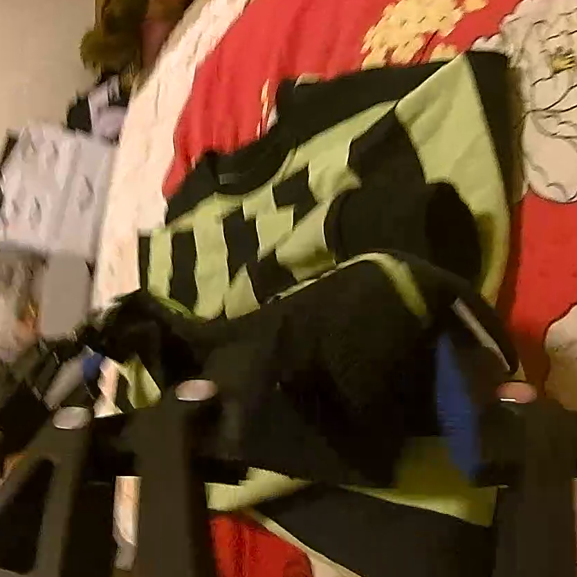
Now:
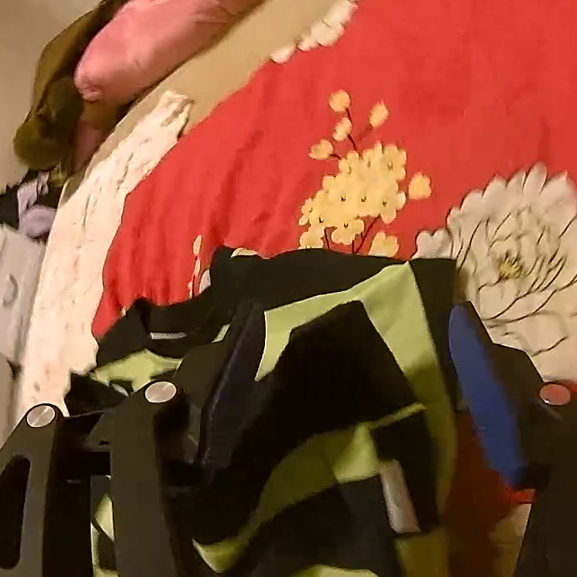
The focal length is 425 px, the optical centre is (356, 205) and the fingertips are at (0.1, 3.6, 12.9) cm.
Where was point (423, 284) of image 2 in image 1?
[478, 72]
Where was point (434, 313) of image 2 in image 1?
[490, 101]
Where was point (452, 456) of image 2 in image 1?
[502, 242]
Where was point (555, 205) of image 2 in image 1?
out of view
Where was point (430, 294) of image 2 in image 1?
[483, 83]
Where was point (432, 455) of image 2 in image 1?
[480, 240]
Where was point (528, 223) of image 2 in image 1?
out of view
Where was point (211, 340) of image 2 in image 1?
[276, 169]
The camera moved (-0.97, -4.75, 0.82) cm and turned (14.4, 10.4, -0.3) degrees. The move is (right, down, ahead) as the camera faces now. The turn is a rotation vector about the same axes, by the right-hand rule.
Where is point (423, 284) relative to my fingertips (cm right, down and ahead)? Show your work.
Match in image 1: (478, 72)
Lens distortion: too large to triangulate
Depth by eye ≈ 18.8 cm
Right of the camera ≈ 3.1 cm
Down from the camera ≈ 3.6 cm
From the fingertips = (right, down, depth) - fingertips = (3.1, 3.6, 18.8) - (0.1, 3.6, 12.9) = (3.0, 0.0, 5.9) cm
Between the fingers? no
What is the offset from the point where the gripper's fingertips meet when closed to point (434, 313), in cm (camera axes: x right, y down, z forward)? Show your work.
Match in image 1: (490, 101)
Lens distortion: too large to triangulate
Depth by eye ≈ 18.2 cm
Right of the camera ≈ 3.5 cm
Down from the camera ≈ 4.8 cm
From the fingertips = (right, down, depth) - fingertips = (3.5, 4.8, 18.2) - (0.1, 3.6, 12.9) = (3.4, 1.2, 5.3) cm
Between the fingers? no
